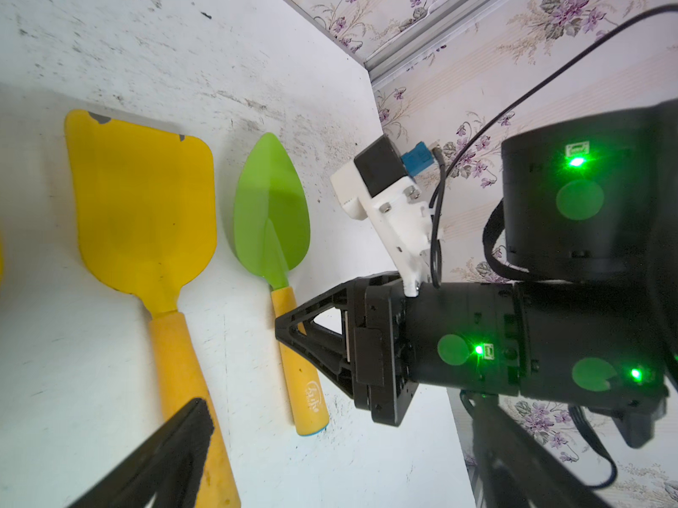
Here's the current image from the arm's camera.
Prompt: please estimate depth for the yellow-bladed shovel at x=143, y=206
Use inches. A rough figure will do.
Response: 6 inches

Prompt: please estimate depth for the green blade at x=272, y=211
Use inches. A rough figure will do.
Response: 9 inches

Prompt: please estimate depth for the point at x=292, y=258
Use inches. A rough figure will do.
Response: 10 inches

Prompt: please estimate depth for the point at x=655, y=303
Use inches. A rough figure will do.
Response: 4 inches

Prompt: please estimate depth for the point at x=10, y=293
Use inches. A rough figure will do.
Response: 5 inches

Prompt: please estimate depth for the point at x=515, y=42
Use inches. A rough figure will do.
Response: 17 inches

